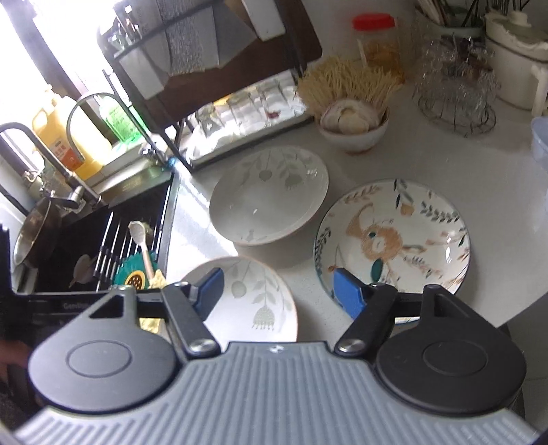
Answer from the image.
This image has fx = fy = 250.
**depth from camera for the surface at (382, 214)
Answer in millimeters.**
305 mm

**Could you tell me how far apart the surface at (302, 333) and the surface at (171, 232) really are (millimeters)?**
293 mm

**What depth does the camera see the surface at (368, 313) at (millimeters)?**
71 mm

**Please tell me whether the surface at (175, 243) or the surface at (302, 333) is farther from the camera.**
the surface at (175, 243)

